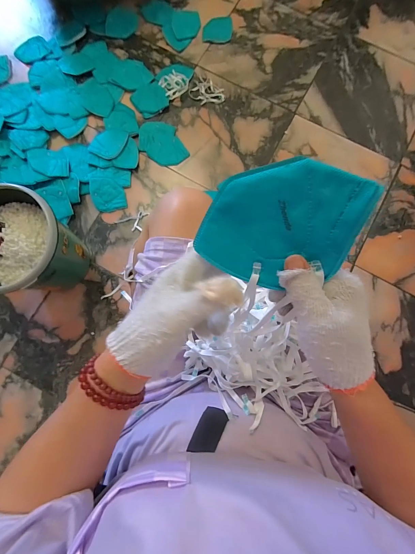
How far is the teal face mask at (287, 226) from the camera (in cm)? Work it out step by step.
Edge pixels: (214, 192), (350, 251)
Physical span ≈ 11.8 cm
Span in pixels = sqrt((350 - 214)^2 + (251 - 192)^2) = 148 px
Focal length ≈ 260 px
Depth = focal length * physical span / span in pixels = 260 * 11.8 / 148 = 20.7 cm
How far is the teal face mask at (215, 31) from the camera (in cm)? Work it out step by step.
Edge pixels: (202, 30), (232, 30)
Physical span ≈ 11.2 cm
Span in pixels = 232 - 202 = 30 px
Depth = focal length * physical span / span in pixels = 260 * 11.2 / 30 = 97.1 cm
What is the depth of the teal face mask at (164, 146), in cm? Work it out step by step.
Edge pixels: (138, 149), (187, 149)
Physical span ≈ 16.5 cm
Span in pixels = 187 - 138 = 49 px
Depth = focal length * physical span / span in pixels = 260 * 16.5 / 49 = 87.6 cm
